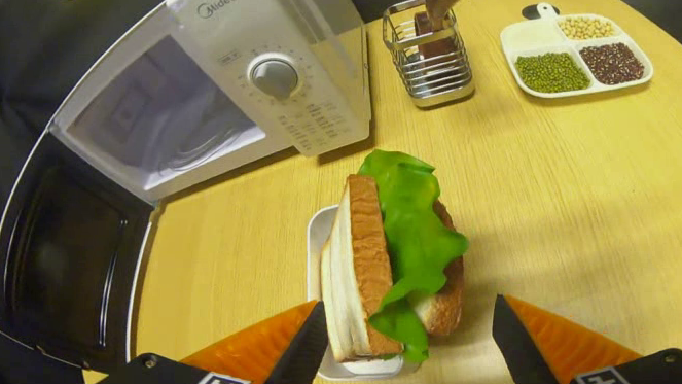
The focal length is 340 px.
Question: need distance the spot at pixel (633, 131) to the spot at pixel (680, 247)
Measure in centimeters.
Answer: 13.3 cm

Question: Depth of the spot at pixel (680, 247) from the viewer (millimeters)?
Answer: 144 mm

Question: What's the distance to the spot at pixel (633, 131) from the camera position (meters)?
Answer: 0.207 m

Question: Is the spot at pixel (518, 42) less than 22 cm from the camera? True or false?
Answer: false

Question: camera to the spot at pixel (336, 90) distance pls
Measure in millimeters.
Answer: 288 mm

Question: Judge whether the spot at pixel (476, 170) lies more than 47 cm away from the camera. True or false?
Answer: false

